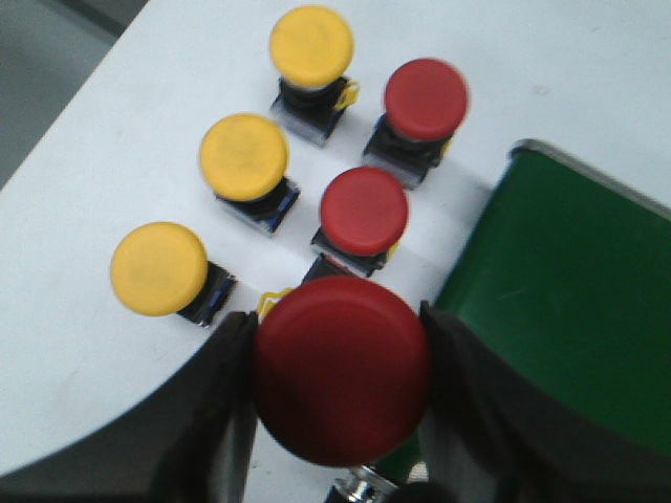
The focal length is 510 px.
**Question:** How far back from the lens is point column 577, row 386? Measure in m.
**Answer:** approximately 0.209 m

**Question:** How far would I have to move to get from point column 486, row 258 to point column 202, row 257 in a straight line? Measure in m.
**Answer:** approximately 0.119 m

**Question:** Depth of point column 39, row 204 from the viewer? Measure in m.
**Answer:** approximately 0.288 m

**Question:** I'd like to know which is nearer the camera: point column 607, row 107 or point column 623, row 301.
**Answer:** point column 623, row 301

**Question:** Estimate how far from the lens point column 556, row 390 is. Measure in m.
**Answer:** approximately 0.209 m

